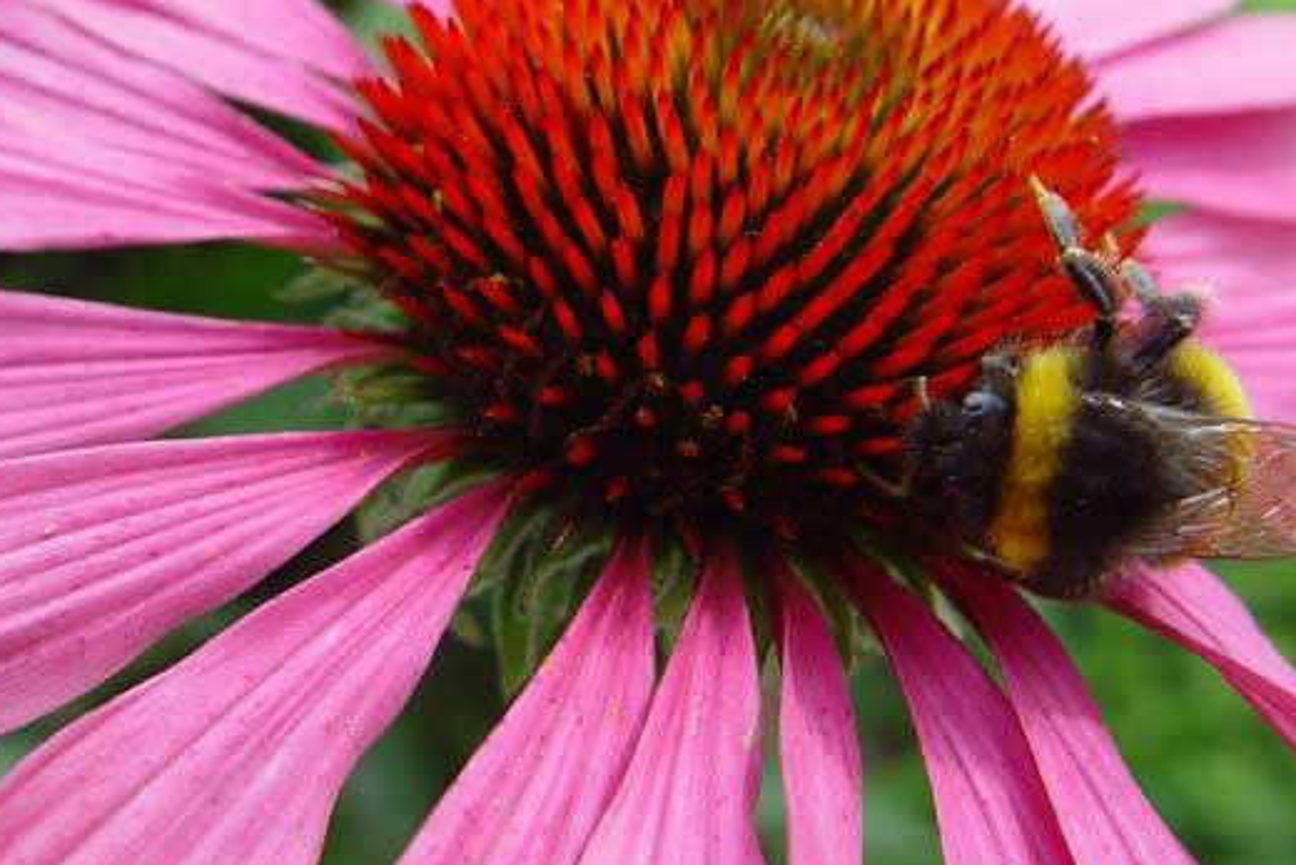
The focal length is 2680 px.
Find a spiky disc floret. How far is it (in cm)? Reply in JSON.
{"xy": [716, 195], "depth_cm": 11.5}
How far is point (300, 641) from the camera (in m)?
0.10
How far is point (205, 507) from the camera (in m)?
0.11
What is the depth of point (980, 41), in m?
0.12
